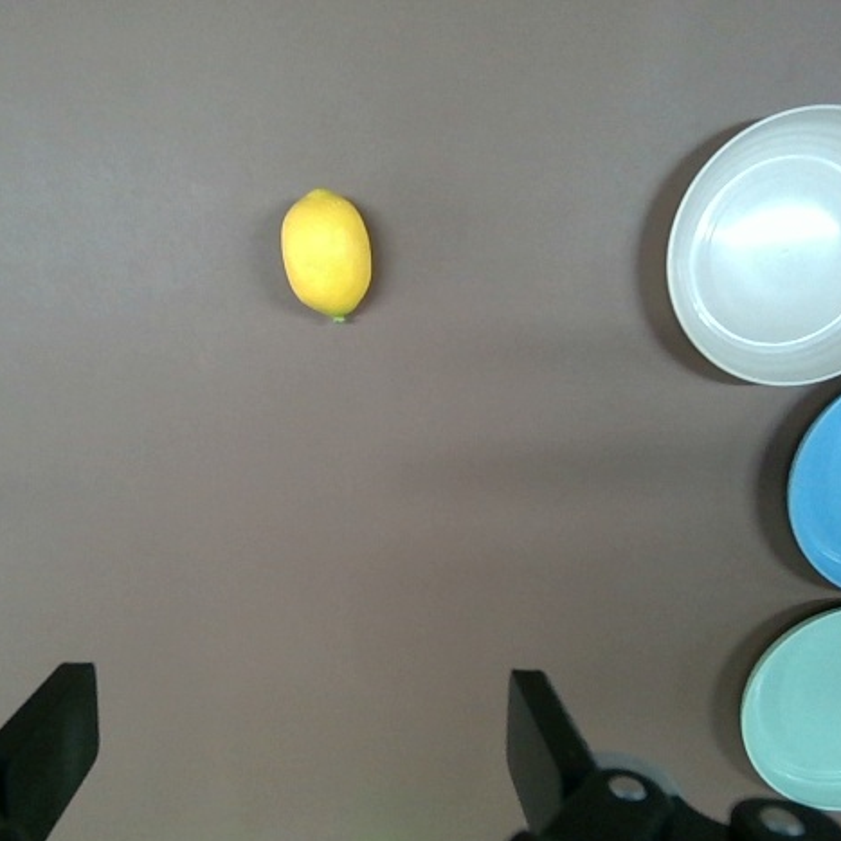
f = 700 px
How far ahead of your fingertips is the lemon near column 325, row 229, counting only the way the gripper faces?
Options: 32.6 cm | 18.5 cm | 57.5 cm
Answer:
32.6 cm
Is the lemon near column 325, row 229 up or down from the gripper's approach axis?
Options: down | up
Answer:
up
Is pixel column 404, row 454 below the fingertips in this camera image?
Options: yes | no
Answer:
no
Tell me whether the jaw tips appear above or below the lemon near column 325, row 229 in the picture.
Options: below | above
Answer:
below
